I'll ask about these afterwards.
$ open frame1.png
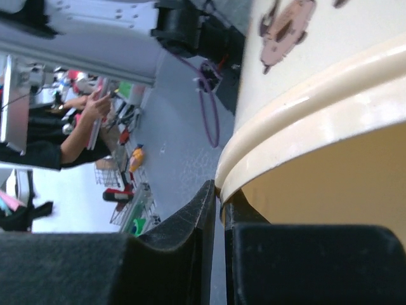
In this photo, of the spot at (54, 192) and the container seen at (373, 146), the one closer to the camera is the container seen at (373, 146).
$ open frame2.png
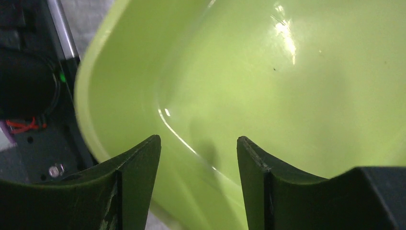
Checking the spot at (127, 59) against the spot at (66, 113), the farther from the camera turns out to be the spot at (66, 113).
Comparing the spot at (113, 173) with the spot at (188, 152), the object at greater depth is the spot at (188, 152).
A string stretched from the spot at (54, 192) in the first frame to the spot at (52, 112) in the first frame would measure 1687 millimeters.
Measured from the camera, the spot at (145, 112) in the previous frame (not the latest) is 916 millimeters away.
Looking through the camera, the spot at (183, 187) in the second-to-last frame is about 672 millimeters away.
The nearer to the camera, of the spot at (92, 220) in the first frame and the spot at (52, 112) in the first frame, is the spot at (52, 112) in the first frame.
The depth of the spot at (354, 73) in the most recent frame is 182 millimeters.
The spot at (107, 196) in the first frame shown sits 913 millimeters from the camera.
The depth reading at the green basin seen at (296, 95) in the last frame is 192 millimeters.
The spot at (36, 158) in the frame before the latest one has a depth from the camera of 1209 millimeters.
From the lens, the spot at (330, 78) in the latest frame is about 185 millimeters away.
